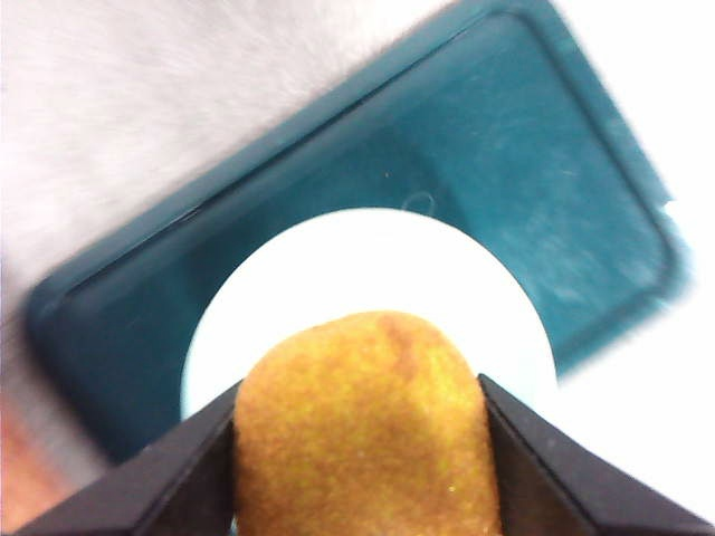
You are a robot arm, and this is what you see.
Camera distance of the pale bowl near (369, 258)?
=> Around 0.175 m.
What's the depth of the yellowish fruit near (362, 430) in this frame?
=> Depth: 0.091 m.
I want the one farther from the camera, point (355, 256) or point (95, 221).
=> Point (95, 221) is more distant.
